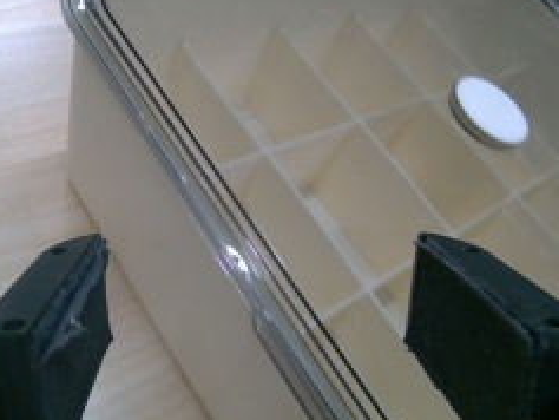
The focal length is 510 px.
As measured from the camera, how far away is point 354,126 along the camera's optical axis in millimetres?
236

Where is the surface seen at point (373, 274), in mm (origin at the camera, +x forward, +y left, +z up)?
(247, -43, -31)

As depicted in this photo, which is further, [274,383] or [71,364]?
[274,383]

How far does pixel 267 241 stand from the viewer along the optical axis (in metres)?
0.131

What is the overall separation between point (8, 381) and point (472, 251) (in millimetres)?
80

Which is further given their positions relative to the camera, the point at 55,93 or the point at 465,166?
the point at 465,166

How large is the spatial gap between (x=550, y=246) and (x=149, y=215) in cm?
18.9

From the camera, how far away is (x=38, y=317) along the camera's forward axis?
0.067 metres

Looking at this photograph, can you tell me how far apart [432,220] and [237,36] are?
11.9cm

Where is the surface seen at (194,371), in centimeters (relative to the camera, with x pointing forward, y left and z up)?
(17.5, 3.0, -5.7)

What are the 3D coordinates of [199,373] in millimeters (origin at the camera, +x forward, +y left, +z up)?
(173, 28, -57)

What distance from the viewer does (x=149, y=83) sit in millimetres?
145

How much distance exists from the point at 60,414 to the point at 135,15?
0.156 meters

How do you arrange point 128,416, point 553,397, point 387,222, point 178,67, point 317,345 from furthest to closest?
point 387,222 > point 178,67 > point 128,416 > point 317,345 > point 553,397

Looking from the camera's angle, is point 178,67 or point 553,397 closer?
point 553,397

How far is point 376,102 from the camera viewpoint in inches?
11.44

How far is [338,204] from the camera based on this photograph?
0.256 meters

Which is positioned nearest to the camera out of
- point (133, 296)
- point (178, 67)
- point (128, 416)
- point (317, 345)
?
point (317, 345)

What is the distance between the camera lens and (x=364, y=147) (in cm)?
23.8

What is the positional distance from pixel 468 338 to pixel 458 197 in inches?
7.80

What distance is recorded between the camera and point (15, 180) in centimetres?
20.0

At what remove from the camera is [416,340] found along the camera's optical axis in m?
0.102

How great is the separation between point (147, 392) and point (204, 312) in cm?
4.8
